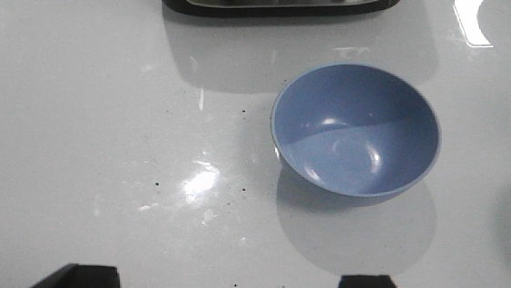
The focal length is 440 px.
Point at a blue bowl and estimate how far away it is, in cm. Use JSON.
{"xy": [355, 129], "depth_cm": 41.6}
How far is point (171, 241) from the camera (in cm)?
36.9
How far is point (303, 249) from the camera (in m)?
0.366
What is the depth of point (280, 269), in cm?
35.8
